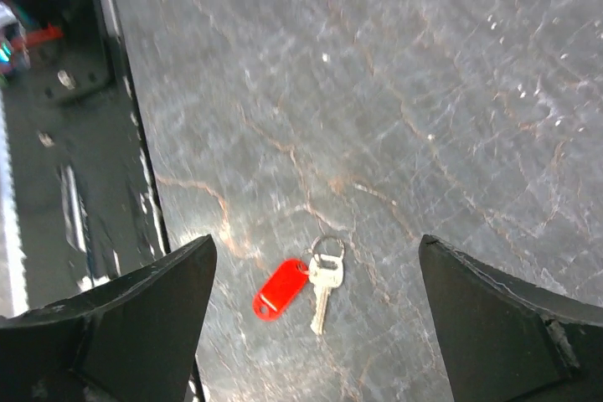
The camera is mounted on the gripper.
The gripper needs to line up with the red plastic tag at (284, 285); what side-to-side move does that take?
2.4 centimetres left
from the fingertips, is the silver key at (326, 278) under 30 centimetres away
Yep
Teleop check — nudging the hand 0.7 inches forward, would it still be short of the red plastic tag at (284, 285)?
Yep
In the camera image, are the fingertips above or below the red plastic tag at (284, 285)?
Above
